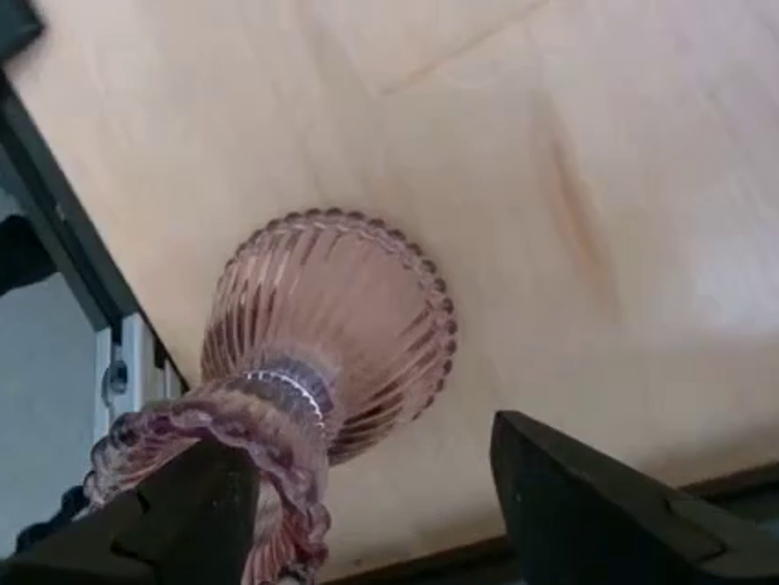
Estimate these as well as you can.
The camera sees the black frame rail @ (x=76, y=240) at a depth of 7 in.
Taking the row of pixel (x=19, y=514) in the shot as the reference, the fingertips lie above it.
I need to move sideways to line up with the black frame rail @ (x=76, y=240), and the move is 3 in to the left.
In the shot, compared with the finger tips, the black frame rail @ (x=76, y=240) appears higher.
